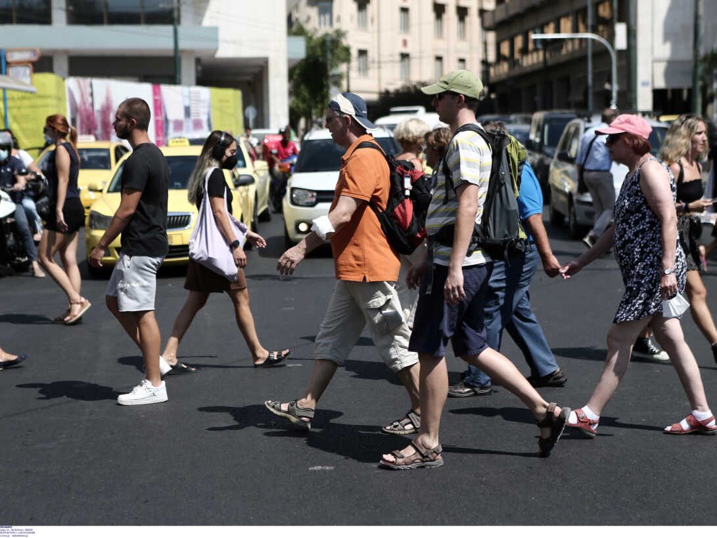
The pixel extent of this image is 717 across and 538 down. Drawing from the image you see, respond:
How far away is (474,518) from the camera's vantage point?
4214 mm

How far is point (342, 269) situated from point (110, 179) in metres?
8.87

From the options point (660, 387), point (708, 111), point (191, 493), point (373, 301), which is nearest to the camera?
point (191, 493)

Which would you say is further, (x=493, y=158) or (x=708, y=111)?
(x=708, y=111)

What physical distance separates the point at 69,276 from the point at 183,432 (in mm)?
4653

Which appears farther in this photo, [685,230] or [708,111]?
[708,111]

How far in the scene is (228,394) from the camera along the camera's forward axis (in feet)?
21.8

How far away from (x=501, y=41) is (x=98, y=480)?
78.0 meters

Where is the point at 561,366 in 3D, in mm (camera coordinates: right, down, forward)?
(1417, 681, 7278)

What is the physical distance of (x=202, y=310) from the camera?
10.2m

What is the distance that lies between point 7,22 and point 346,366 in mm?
41275

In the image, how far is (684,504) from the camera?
4.37 meters

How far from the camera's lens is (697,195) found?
8172 mm

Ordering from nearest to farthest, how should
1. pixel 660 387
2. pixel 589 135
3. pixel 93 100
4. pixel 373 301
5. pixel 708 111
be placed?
1. pixel 373 301
2. pixel 660 387
3. pixel 589 135
4. pixel 93 100
5. pixel 708 111

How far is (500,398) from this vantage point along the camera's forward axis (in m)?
6.44

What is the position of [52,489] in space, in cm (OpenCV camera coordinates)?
(-138, 100, 469)

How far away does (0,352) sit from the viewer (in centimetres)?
758

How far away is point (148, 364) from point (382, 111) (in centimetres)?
7276

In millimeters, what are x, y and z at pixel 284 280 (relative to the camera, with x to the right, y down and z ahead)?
(-864, 135, 12214)

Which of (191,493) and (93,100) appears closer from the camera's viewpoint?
(191,493)

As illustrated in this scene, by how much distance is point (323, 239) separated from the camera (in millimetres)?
5179

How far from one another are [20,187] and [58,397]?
7099 millimetres

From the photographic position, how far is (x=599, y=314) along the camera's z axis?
9.47m
